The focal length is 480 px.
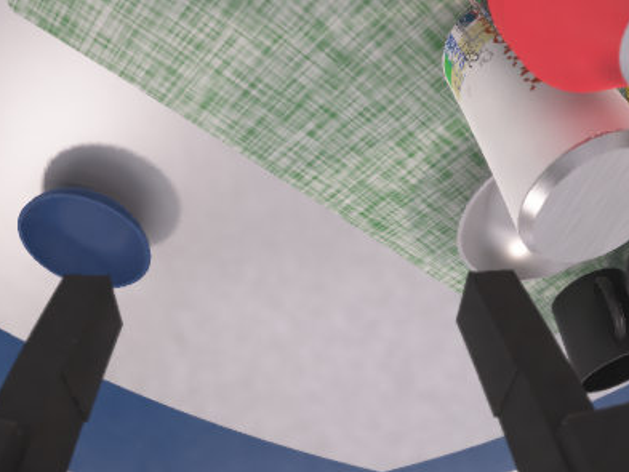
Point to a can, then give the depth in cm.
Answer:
[556,149], 14.1 cm

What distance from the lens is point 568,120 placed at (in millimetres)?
142

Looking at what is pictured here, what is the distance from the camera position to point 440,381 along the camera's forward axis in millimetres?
543

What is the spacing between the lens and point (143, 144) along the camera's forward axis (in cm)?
27.3

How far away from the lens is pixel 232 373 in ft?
1.651

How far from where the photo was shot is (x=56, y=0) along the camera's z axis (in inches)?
7.79

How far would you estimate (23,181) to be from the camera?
0.947 feet

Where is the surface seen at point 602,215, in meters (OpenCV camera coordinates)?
(0.106, -0.006, 0.154)

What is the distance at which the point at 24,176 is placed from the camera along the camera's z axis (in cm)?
28.6

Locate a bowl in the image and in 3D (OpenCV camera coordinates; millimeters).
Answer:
(84, 236), at (-170, 2, 326)

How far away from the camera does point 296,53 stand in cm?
23.3

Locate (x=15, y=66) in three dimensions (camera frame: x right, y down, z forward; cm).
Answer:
(-17.1, -9.6, 22.4)

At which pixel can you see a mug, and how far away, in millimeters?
(597, 332), 361 millimeters
